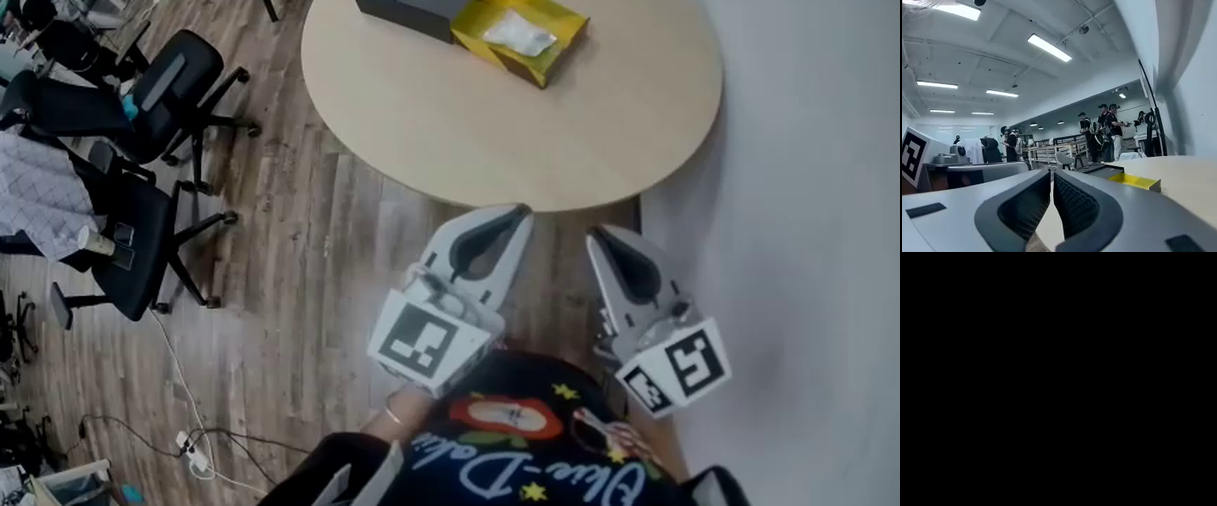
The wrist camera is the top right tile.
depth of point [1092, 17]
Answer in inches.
roughly 63.6 in
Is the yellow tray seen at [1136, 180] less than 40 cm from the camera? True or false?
false
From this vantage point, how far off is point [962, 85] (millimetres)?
roughly 3847 mm
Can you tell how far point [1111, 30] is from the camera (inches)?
roughly 80.2 in
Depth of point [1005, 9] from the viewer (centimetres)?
roughly 143.7 cm
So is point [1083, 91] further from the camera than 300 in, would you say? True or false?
false
